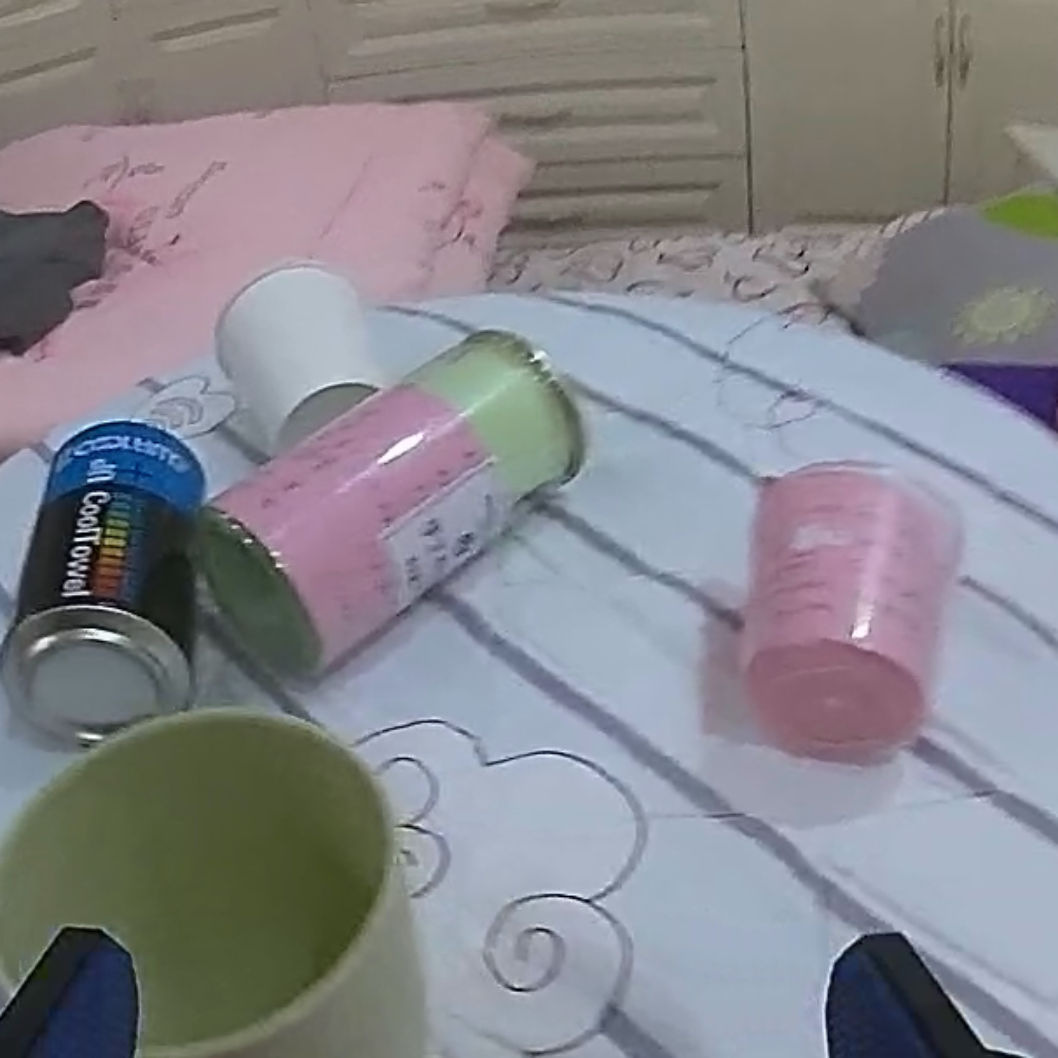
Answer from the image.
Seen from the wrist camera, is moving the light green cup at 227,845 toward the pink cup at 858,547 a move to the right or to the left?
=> Right.
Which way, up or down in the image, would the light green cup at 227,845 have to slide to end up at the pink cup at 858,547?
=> Up.
